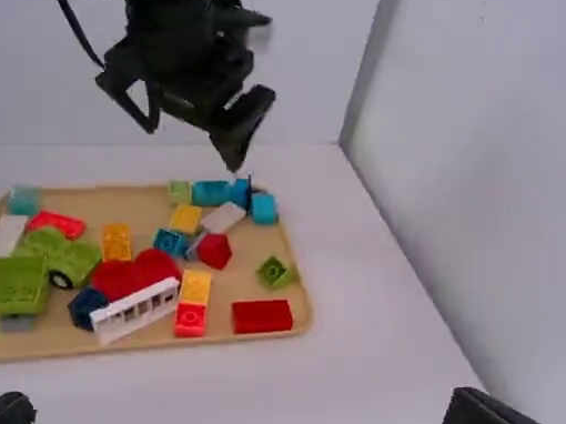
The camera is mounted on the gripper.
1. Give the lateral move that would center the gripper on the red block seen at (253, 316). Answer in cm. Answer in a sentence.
I need to move sideways to line up with the red block seen at (253, 316), and the move is 1.4 centimeters right.
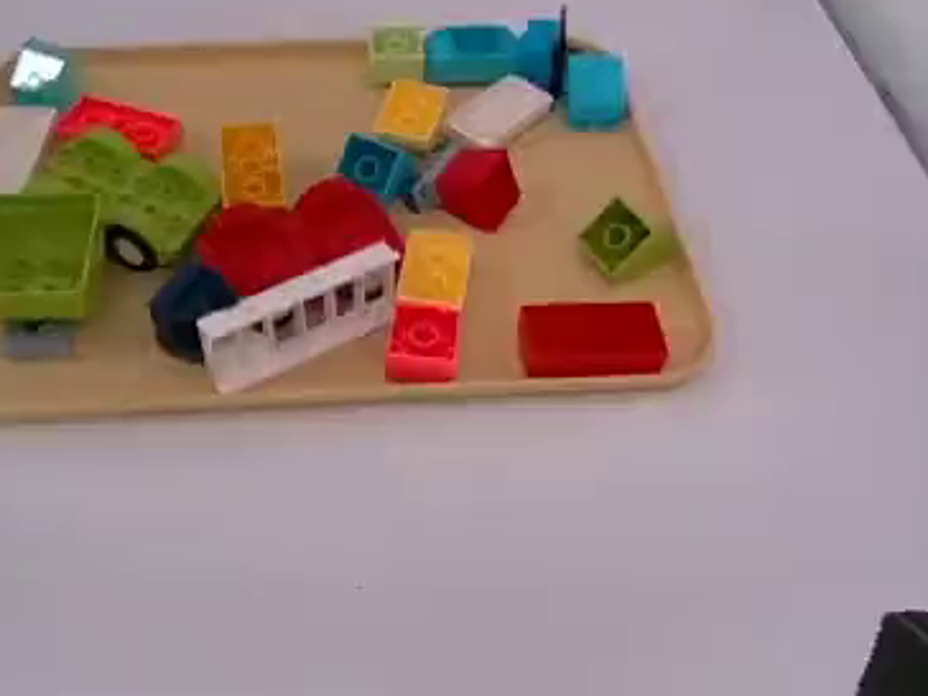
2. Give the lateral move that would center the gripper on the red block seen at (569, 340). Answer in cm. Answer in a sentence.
I need to move sideways to line up with the red block seen at (569, 340), and the move is 8.1 centimeters right.
